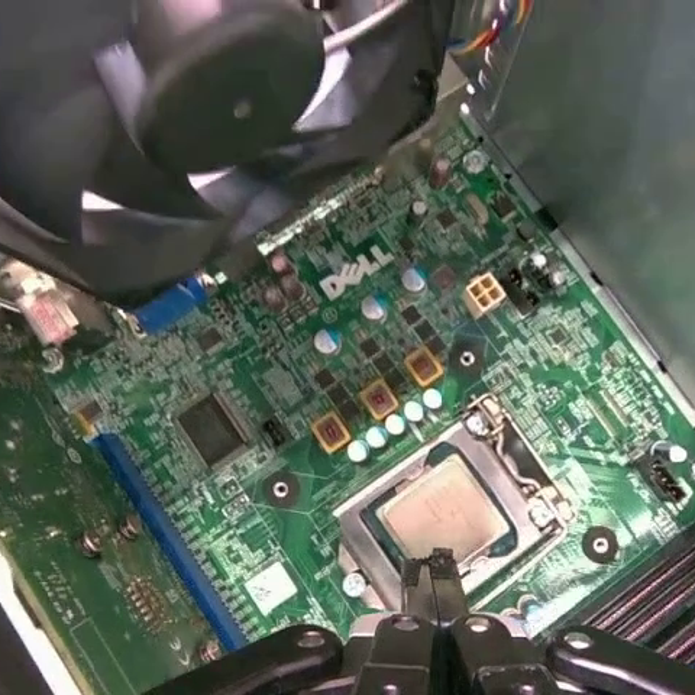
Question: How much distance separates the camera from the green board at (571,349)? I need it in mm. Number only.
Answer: 197

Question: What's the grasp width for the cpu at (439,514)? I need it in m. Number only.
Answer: 0.03

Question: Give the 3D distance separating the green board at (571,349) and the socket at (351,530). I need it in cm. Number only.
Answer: 10

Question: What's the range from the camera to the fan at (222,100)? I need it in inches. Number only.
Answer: 4

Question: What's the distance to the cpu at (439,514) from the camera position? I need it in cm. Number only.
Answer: 18

